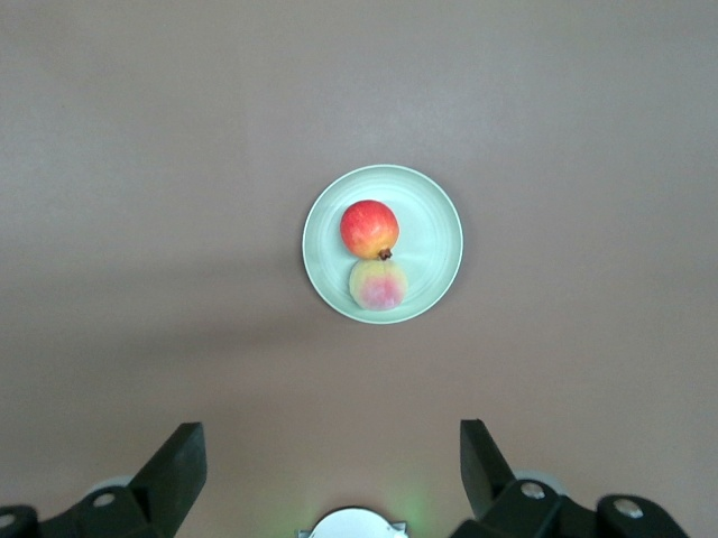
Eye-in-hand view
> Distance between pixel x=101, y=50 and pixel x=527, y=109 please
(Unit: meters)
0.574 m
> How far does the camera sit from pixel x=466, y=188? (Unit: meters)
0.614 m
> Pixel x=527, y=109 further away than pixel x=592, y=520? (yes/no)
Yes
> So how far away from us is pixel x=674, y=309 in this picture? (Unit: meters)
0.660 m
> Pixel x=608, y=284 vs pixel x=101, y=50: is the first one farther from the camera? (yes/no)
Yes
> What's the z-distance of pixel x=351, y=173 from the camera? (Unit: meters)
0.588 m
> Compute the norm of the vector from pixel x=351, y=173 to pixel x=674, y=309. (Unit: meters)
0.535 m
